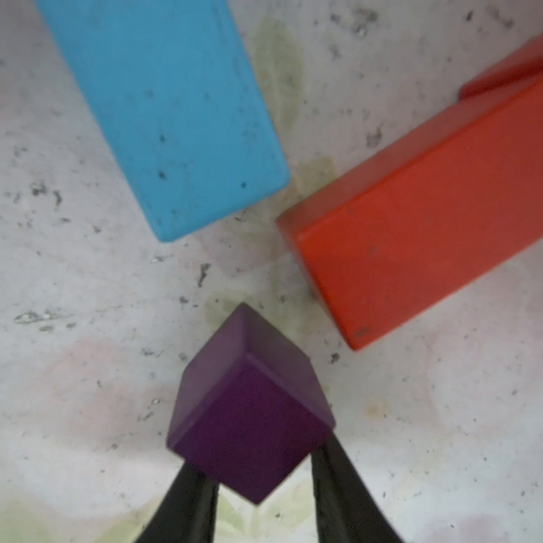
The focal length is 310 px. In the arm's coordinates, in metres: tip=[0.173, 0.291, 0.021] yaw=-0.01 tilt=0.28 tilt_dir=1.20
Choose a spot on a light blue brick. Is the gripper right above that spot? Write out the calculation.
Light blue brick: at (171, 118)
Where the gripper would land: (265, 441)
Gap right in the picture ≈ -0.020 m
Gap up in the picture ≈ 0.081 m
Picture right, in the arm's axes = (cos(yaw), sin(yaw)) = (cos(-0.01), sin(-0.01)) = (1.000, -0.010)
Picture up, in the arm's axes = (-sin(yaw), cos(yaw)) = (0.010, 1.000)
Move = gap right × picture right + gap up × picture up = -0.020 × (1.000, -0.010) + 0.081 × (0.010, 1.000) = (-0.019, 0.081) m
Goal = tip + move = (0.173, 0.291) + (-0.019, 0.081) = (0.154, 0.372) m
Distance to move = √((-0.019)² + 0.081²) = 0.083 m
Lined up (within 0.02 m)? 0.083 ≥ 0.02, so no
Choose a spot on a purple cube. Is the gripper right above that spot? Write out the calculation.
Purple cube: at (245, 403)
Where the gripper would land: (265, 441)
Gap right in the picture ≈ -0.006 m
Gap up in the picture ≈ 0.027 m
Picture right, in the arm's axes = (cos(yaw), sin(yaw)) = (cos(-0.01), sin(-0.01)) = (1.000, -0.010)
Picture up, in the arm's axes = (-sin(yaw), cos(yaw)) = (0.010, 1.000)
Move = gap right × picture right + gap up × picture up = -0.006 × (1.000, -0.010) + 0.027 × (0.010, 1.000) = (-0.006, 0.027) m
Goal = tip + move = (0.173, 0.291) + (-0.006, 0.027) = (0.167, 0.318) m
Distance to move = √((-0.006)² + 0.027²) = 0.028 m
Lined up (within 0.02 m)? 0.028 ≥ 0.02, so no
